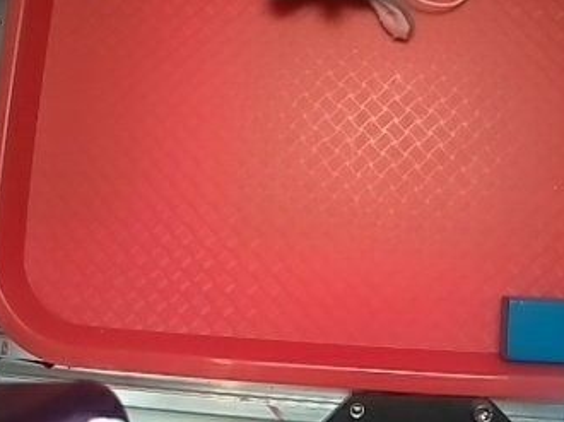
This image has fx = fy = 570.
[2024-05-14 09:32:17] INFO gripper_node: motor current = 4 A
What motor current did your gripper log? 4 A
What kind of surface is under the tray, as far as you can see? It looks like a pale, silvery surface, seen only along the bottom edge.
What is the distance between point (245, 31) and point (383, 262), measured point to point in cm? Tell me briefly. Best guess: 13.8 centimetres.
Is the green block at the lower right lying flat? The block there is blue, not green.
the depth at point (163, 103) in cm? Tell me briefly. Its depth is about 29.7 centimetres.
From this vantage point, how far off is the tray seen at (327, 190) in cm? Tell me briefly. Roughly 27.8 centimetres from the viewpoint.
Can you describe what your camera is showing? A red tray with a woven-look texture fills most of the view, with a blue block-like object at the lower right, a partly visible dark and pinkish item at the top, and some metal and dark parts along the bottom.
